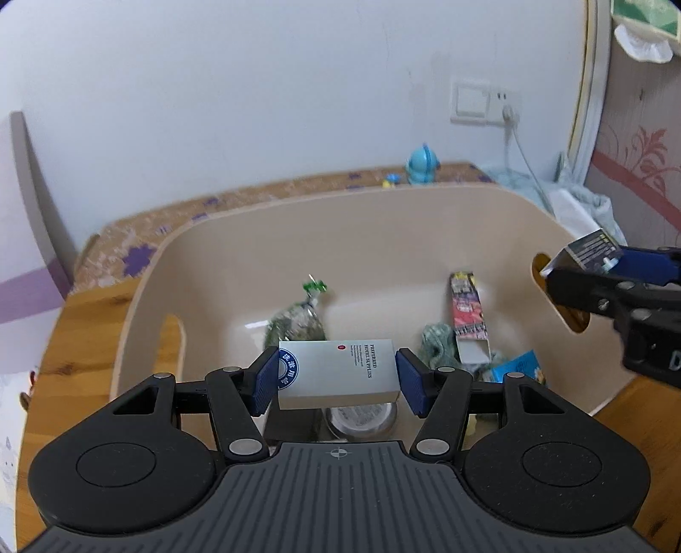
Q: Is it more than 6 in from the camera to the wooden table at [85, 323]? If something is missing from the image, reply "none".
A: Yes
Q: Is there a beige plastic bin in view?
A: Yes
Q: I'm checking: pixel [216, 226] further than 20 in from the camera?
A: No
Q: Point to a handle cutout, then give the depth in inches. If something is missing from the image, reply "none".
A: [578, 320], 7.6 in
